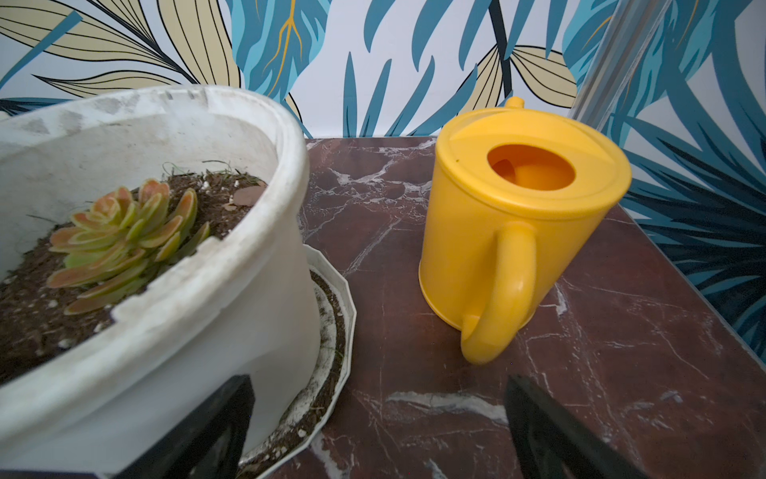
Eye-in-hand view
If the end effector wanted to touch the red-green succulent at (120, 236), how should it shift along each of its own axes? Report lengths in centimetres. Just the number. Count left and down and forward as positive. [10.6, -3.8, 3.5]
What's the spacing between the jaw tips and the large white pot at (231, 291)? Report lengths in centimetres. Just the number. 6.0
